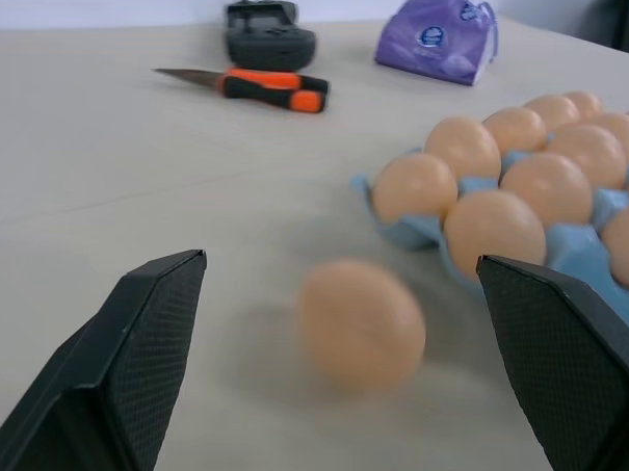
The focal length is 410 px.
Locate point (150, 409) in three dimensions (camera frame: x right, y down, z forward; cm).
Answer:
(-2.8, 2.9, 6.8)

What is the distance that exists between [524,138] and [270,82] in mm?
227

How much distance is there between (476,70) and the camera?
18.06 inches

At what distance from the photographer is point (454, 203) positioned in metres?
0.19

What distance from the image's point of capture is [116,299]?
0.07 metres

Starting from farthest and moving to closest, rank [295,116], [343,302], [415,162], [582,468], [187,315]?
[295,116] → [415,162] → [343,302] → [187,315] → [582,468]

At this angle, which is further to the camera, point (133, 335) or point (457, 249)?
point (457, 249)

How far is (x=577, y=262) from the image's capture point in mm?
169

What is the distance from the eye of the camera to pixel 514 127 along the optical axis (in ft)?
0.75

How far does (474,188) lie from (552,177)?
0.03m

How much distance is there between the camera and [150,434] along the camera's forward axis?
0.224ft

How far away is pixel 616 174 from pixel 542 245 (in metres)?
0.08

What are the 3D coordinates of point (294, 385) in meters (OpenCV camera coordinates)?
(-0.007, 0.052, 0.143)

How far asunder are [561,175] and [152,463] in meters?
0.20

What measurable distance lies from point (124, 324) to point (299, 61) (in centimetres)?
43.5

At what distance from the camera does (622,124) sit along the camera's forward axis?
0.23 m

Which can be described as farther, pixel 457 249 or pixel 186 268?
pixel 457 249

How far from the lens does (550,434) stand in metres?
0.07

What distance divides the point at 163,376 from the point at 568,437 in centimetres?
7.0

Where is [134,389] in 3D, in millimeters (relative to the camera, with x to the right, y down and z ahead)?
(-28, 24, 63)

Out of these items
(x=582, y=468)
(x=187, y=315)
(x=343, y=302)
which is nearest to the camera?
(x=582, y=468)

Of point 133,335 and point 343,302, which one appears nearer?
point 133,335

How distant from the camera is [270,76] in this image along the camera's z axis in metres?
0.37
